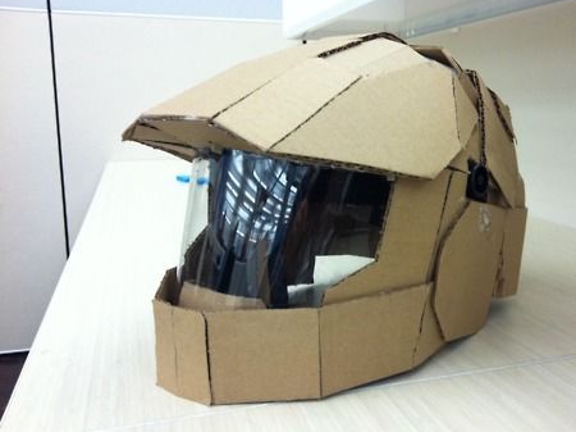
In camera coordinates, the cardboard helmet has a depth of 625 millimeters.
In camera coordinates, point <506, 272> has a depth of 768 millimeters.
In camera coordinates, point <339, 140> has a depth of 561 millimeters.
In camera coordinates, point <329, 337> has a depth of 600 millimeters.
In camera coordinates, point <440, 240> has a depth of 647 millimeters.
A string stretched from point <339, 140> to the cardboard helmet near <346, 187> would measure 71 millimeters.
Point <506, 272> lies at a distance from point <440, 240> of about 149 millimeters.
